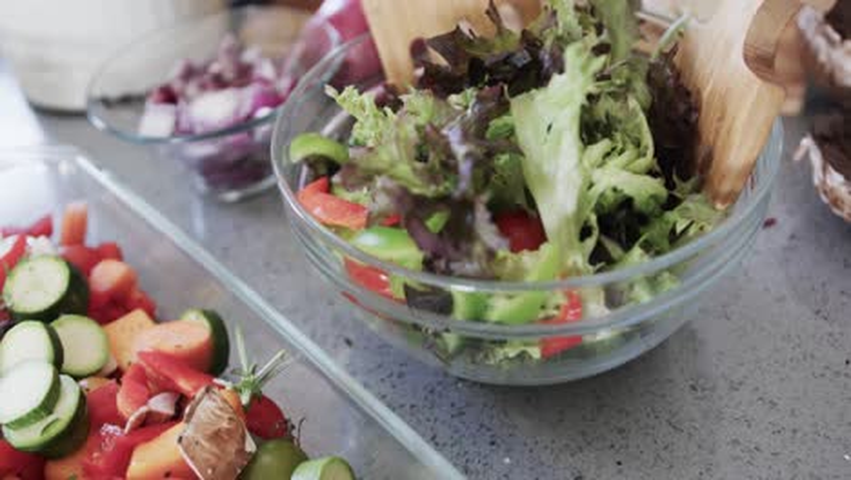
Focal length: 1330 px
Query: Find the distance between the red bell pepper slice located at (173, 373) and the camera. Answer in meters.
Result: roughly 0.620 m
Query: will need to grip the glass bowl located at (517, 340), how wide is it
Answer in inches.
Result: roughly 7.5 in
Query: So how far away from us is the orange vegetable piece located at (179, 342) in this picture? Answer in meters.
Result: roughly 0.652 m
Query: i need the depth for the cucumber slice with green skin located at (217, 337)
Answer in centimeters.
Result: roughly 65.9 cm
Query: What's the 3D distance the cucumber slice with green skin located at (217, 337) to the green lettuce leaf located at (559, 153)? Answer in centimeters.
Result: roughly 20.1 cm
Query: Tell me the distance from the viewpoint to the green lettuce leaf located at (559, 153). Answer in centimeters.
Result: roughly 57.6 cm
